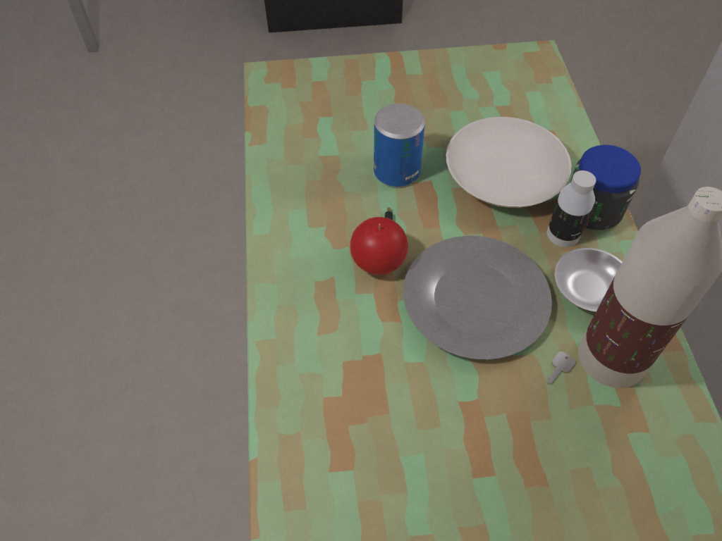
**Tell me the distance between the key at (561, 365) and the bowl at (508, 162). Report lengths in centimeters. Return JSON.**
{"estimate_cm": 36}

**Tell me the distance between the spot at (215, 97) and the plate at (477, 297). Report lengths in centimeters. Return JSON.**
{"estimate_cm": 175}

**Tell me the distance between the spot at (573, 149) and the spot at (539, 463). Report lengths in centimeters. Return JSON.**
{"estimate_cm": 54}

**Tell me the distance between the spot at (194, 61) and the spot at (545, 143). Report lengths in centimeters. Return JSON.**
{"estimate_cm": 181}

